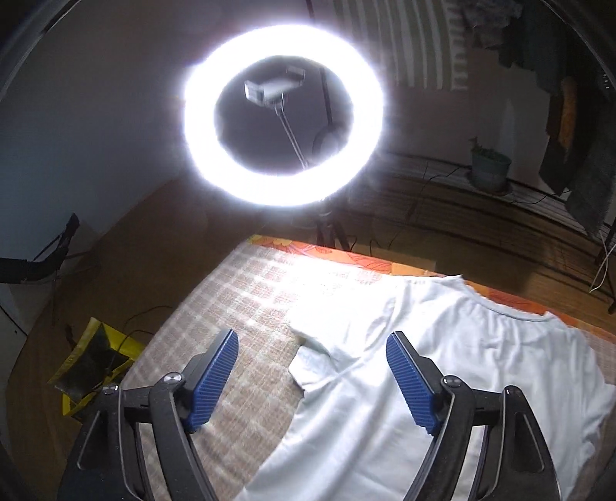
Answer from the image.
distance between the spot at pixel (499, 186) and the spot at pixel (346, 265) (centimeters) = 67
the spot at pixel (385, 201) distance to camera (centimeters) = 102
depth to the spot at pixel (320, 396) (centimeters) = 23
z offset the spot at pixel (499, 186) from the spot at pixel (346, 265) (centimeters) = 21
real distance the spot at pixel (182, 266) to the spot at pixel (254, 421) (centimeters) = 95
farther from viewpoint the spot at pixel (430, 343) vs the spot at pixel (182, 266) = spot at pixel (182, 266)
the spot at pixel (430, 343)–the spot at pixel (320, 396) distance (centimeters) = 14
